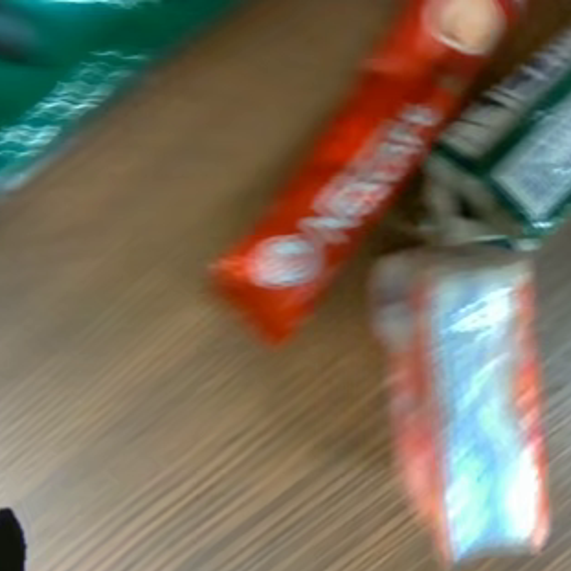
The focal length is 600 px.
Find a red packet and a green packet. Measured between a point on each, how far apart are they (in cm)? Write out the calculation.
Red packet: at (274, 274), depth ≈ 16.4 cm
Green packet: at (540, 144), depth ≈ 15.0 cm
Offset in the image plane ≈ 7.5 cm
Depth offset = 16.4 − 15.0 = 1.4 cm
Straight-line distance = √(offset in the image plane² + depth offset²) = √(7.5² + 1.4²) = 7.6 cm
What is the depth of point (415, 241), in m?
0.182
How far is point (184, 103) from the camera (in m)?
0.170
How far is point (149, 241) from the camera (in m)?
0.174
